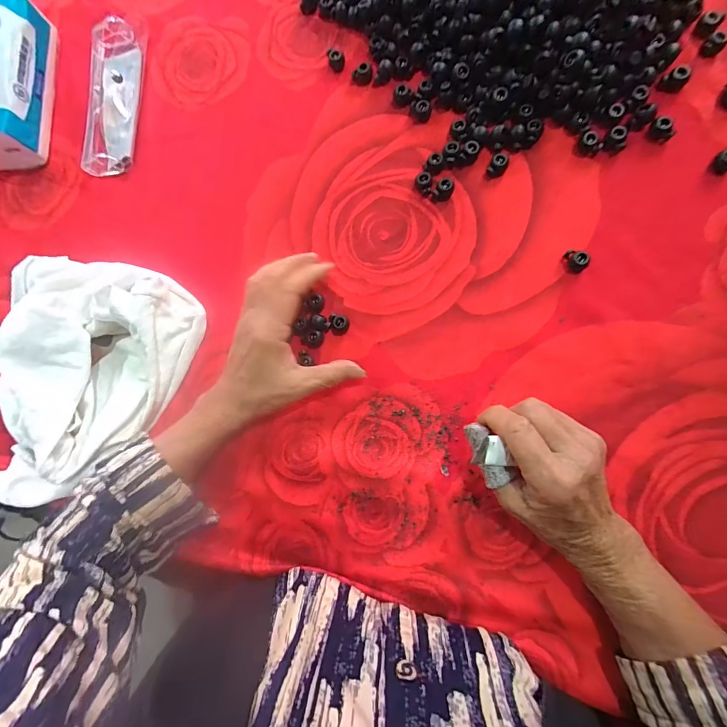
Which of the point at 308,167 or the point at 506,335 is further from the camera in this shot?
the point at 308,167

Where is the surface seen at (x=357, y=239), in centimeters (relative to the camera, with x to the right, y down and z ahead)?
(-0.5, -11.3, 34.5)

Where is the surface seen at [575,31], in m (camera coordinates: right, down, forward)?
(0.165, -0.258, 0.294)

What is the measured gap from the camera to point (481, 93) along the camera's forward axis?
12.81 inches

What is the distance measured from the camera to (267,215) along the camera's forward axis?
1.189 feet

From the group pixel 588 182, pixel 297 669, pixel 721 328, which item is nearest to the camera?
pixel 297 669

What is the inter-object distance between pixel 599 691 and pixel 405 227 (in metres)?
0.385

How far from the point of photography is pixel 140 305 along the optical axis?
12.76 inches

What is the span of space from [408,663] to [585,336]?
0.853 feet

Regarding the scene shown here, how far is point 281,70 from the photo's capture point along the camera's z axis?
0.371 meters

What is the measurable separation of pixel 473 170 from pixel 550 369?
0.186 m

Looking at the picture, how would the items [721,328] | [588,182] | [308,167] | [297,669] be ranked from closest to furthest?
1. [297,669]
2. [721,328]
3. [588,182]
4. [308,167]

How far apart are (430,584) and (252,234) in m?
0.342

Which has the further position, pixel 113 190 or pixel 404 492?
pixel 113 190

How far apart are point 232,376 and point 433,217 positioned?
0.725 feet

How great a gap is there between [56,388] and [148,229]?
0.569 ft

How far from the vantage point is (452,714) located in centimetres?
20.2

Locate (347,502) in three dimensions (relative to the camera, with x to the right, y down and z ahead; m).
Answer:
(-0.013, 0.118, 0.321)

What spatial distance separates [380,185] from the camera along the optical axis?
1.138 feet

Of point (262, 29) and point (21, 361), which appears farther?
point (262, 29)

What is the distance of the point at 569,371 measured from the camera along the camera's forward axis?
30.0cm

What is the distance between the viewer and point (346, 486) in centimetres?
32.3

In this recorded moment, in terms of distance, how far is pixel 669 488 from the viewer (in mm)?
280
